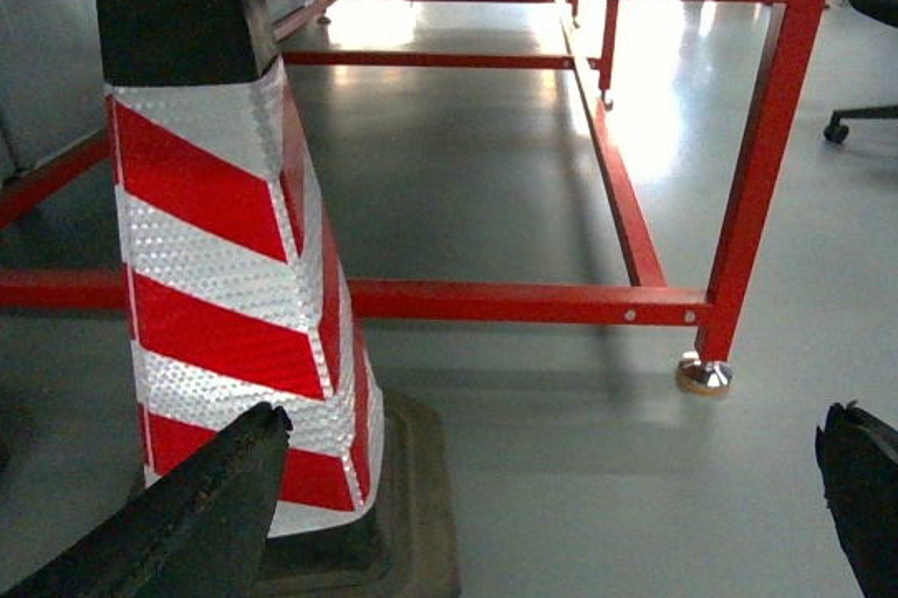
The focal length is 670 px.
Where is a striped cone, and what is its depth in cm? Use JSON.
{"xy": [241, 317], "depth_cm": 51.6}
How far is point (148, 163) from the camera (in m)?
0.464
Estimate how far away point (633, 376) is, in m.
1.015
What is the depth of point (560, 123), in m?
2.062
